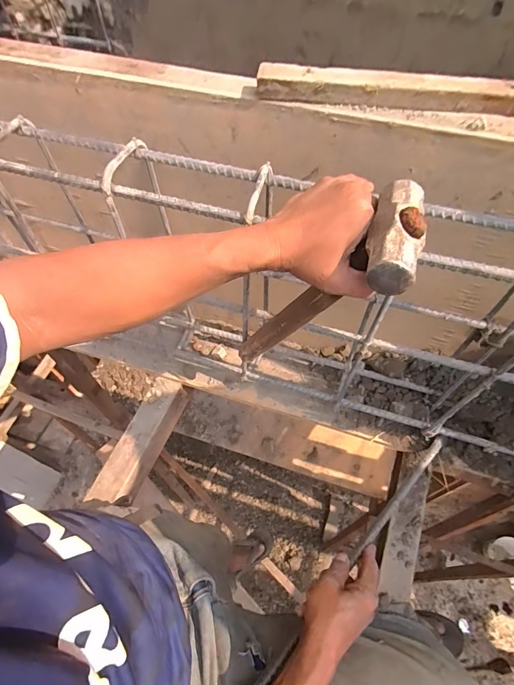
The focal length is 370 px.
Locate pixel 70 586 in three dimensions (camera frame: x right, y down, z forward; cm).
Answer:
(-13.6, 17.9, 25.0)

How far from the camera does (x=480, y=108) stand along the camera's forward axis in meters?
0.426

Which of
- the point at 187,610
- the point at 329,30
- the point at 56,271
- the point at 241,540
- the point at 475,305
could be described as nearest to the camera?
the point at 56,271

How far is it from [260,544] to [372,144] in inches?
45.37

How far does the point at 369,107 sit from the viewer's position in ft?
1.436

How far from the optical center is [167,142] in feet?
1.750

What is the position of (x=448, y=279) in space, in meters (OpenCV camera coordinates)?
(0.268, -0.082, 0.529)

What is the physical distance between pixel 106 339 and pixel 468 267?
0.648 m

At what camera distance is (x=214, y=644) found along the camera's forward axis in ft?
1.261

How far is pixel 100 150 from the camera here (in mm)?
498

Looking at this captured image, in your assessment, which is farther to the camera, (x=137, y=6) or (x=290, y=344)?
(x=137, y=6)

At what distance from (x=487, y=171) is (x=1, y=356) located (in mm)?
503

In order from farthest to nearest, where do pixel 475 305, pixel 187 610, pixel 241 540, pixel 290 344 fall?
pixel 241 540 > pixel 290 344 > pixel 475 305 > pixel 187 610

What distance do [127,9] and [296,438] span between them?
152.3cm

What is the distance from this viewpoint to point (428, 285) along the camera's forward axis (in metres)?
0.548

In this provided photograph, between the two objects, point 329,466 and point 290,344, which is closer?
point 290,344

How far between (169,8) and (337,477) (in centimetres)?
163.3

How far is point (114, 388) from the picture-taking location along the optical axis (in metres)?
1.911

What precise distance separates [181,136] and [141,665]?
1.931ft

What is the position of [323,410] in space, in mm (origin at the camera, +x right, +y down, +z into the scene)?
(119, 129, 653)

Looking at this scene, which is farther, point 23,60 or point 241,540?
point 241,540

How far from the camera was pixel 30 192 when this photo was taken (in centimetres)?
69.4

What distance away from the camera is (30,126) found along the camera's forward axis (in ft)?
1.676
